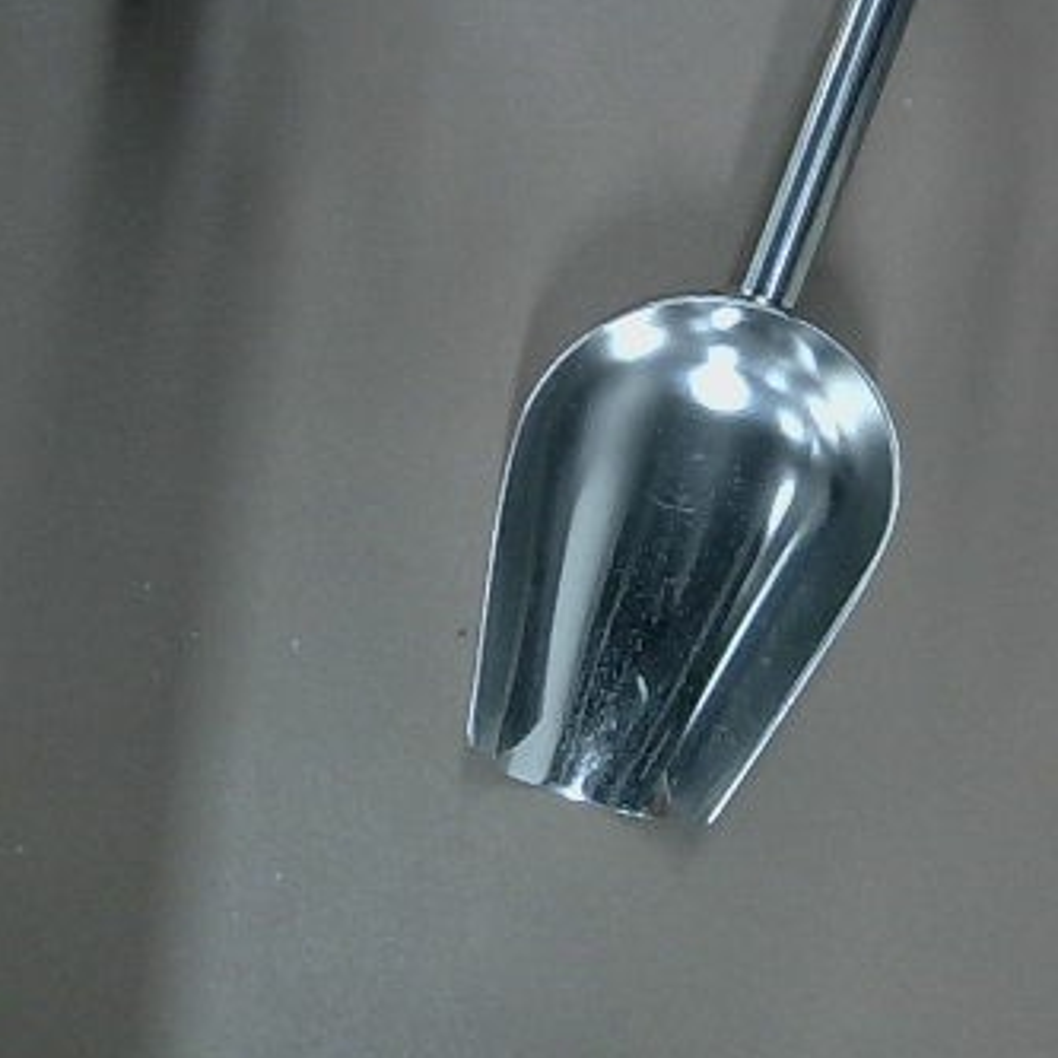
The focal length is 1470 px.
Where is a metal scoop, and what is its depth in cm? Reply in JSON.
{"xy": [691, 557], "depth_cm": 38.2}
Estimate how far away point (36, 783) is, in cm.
40.0
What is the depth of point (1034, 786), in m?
0.412
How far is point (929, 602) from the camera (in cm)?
40.9
